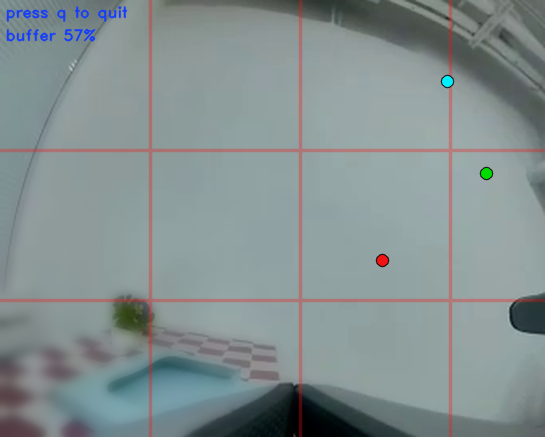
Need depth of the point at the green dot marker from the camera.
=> Depth: 1.178 m.
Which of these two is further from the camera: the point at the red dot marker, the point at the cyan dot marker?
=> the point at the cyan dot marker
